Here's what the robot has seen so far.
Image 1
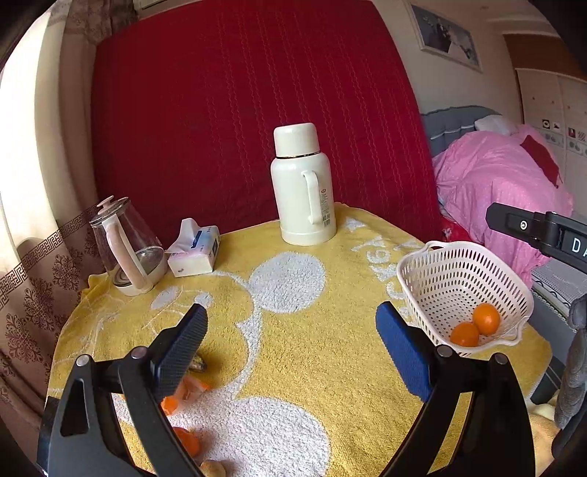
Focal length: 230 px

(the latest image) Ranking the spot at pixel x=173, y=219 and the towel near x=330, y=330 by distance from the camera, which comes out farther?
the spot at pixel x=173, y=219
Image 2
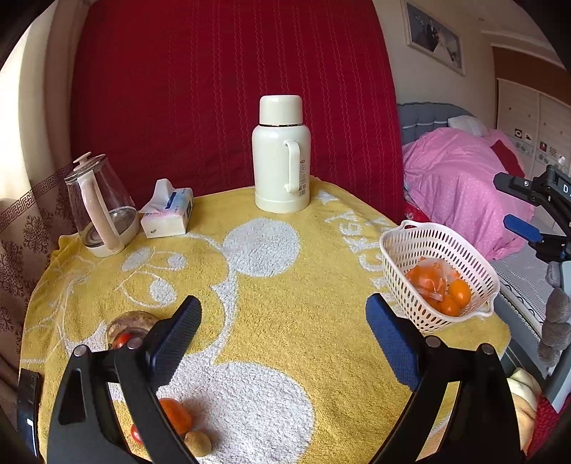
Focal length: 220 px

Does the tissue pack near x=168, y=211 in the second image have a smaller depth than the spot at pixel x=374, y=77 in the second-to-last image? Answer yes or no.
yes
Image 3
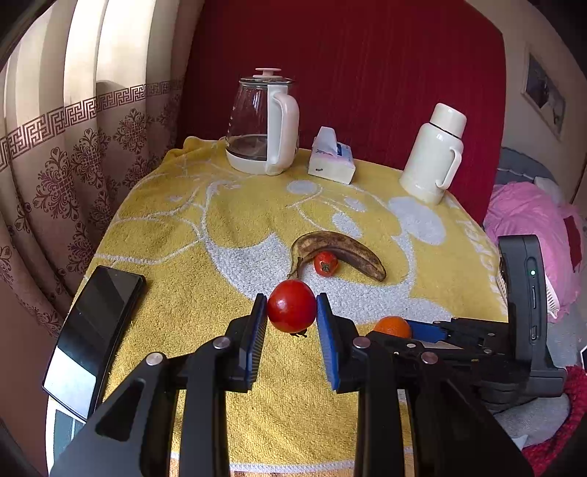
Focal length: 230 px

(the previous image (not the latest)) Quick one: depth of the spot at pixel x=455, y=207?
0.850 meters
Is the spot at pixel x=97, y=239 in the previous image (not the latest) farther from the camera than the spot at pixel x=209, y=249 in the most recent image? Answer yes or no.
yes
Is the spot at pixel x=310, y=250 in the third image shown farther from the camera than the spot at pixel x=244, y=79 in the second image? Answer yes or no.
no
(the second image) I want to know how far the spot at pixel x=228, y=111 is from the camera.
0.807 meters
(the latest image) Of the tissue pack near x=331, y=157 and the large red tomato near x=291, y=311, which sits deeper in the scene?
the tissue pack
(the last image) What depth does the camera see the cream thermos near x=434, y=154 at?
0.405 meters
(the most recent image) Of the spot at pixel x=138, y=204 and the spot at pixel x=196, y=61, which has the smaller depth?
the spot at pixel x=138, y=204
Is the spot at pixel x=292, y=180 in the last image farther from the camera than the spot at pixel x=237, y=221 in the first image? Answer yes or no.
no
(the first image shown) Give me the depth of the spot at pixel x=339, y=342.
0.253 meters
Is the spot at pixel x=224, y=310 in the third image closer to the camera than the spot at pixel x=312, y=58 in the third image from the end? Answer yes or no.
yes
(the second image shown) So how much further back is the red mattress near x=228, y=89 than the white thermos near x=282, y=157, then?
0.380 meters
